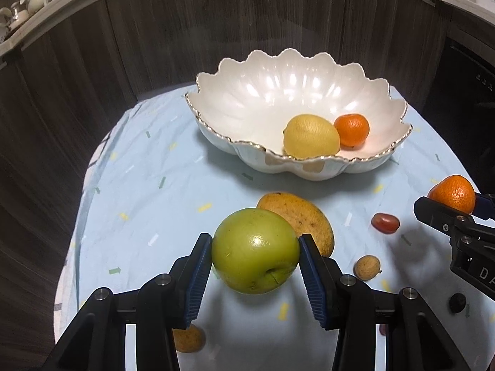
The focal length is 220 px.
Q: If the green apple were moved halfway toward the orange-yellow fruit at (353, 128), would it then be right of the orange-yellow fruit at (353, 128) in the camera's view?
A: no
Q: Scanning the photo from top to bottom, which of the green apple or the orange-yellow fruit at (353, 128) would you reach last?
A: the green apple
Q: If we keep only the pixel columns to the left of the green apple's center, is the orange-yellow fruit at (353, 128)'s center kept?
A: no
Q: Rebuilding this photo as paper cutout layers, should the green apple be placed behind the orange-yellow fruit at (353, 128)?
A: no
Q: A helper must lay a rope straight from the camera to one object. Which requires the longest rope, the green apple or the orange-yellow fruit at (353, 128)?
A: the orange-yellow fruit
